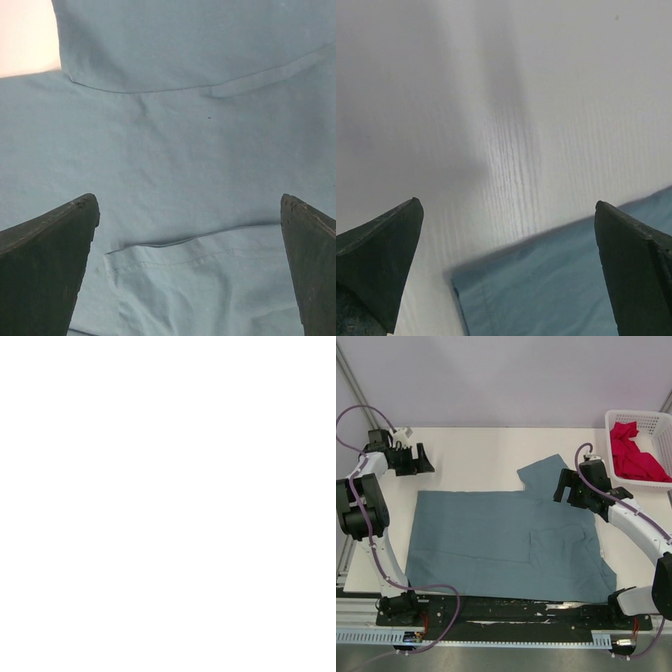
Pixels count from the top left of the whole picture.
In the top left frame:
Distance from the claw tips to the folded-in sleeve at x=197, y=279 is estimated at 14.8 centimeters.
